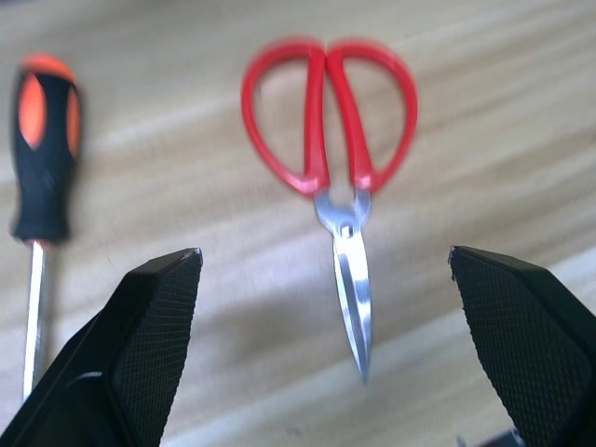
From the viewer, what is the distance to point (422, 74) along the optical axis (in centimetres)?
19.3

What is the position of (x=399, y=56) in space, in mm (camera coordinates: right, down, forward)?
(54, -91, 196)

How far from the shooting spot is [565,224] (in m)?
0.177

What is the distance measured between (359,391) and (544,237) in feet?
0.376

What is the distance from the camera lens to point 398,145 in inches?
7.21

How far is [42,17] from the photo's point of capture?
19.3cm

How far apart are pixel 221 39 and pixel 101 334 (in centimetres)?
17.6

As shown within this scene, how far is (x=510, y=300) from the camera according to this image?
76 mm

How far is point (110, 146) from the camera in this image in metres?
0.177

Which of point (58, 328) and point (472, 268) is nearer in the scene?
point (472, 268)

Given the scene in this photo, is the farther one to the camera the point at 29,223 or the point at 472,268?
the point at 29,223

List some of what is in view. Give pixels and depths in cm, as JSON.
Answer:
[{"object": "screwdriver", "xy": [42, 195], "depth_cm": 15.9}]

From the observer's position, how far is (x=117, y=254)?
165 millimetres

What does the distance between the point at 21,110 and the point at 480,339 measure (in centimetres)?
19.7

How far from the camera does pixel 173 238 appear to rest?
6.62 inches

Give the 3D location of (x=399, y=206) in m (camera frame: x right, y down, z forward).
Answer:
(0.048, -0.009, 0.176)

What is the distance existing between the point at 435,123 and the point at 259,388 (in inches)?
6.02
